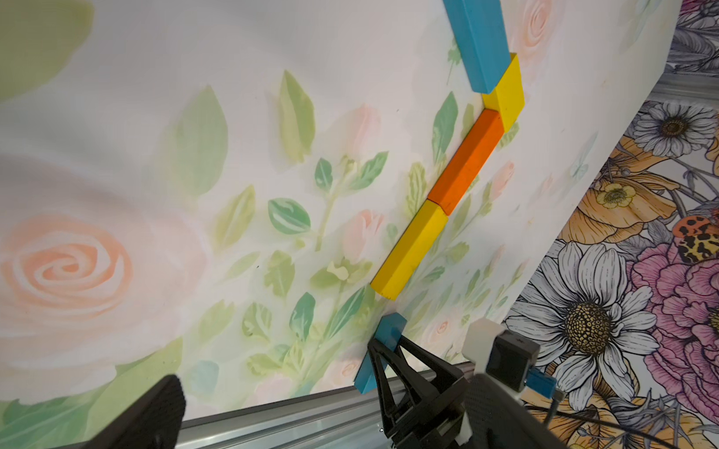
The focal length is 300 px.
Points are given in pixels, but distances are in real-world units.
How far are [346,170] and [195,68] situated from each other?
98mm

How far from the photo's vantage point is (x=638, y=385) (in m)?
0.65

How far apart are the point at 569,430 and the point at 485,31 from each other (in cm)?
80.5

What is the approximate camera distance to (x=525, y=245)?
53.2cm

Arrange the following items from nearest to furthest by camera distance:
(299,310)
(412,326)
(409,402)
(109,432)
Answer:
(109,432) → (299,310) → (409,402) → (412,326)

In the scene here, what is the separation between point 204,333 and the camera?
0.17m

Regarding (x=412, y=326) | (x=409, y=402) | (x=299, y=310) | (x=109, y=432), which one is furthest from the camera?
(x=412, y=326)

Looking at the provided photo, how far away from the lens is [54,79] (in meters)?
0.09

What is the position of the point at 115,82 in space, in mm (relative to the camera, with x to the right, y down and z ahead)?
(-87, -47, 97)

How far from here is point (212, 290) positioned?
15.9 centimetres

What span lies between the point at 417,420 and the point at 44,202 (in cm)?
30.1

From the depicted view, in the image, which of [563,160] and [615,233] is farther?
[615,233]

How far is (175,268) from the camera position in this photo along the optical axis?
13.9 cm

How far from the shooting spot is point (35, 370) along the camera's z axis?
115 millimetres

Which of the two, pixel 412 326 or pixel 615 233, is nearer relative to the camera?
pixel 412 326

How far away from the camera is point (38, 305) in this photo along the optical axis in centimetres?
10.6

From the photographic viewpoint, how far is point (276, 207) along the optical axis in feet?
0.54

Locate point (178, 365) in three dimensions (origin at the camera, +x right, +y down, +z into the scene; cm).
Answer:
(-10.7, 7.8, 16.4)

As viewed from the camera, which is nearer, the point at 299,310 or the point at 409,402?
the point at 299,310

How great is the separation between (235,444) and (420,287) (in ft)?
0.72

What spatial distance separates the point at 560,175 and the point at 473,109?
1.058ft

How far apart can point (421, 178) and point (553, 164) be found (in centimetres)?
30.4

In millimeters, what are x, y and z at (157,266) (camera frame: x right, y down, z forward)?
(-97, 19, 132)
